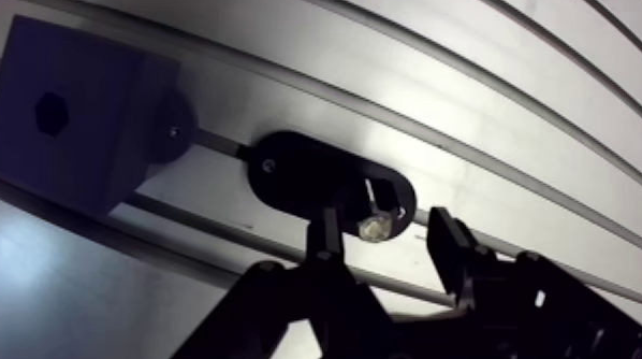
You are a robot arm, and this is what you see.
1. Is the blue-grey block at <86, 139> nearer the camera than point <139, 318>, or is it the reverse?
The blue-grey block at <86, 139>.
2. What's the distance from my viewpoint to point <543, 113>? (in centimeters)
Roughly 26.1 cm.
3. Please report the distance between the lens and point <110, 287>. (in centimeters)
Roughly 23.4 cm.
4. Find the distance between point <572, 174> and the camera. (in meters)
Roughly 0.268 m.
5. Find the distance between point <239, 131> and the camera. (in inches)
Roughly 9.2 in.
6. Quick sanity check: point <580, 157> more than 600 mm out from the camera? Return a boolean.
False
